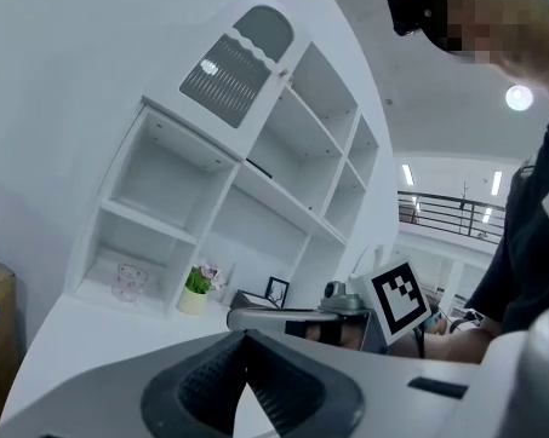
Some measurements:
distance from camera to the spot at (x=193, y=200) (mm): 643
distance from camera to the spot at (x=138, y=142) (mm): 403
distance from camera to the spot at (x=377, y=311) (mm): 135
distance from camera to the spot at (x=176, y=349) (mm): 67
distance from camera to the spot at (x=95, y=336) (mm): 214
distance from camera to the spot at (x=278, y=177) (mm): 873
